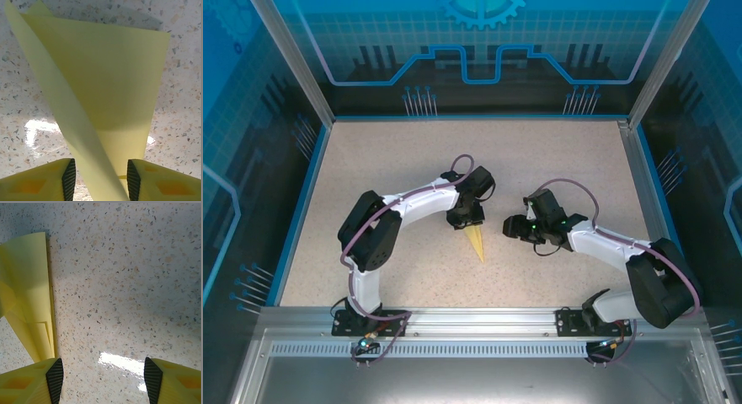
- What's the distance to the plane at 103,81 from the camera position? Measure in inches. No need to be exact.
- Around 4 in.
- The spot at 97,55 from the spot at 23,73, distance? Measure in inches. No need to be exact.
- 2 in
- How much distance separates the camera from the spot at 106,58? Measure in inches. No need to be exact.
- 4 in from the camera.
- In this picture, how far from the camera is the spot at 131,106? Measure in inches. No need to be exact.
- It's roughly 5 in from the lens.
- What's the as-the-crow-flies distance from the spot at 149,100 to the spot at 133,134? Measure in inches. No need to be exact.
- approx 1 in
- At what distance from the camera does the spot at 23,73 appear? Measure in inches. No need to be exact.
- It's 4 in away.
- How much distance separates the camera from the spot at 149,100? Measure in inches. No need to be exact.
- The camera is 5 in from the spot at 149,100.
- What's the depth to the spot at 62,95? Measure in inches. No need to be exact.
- Maybe 4 in.
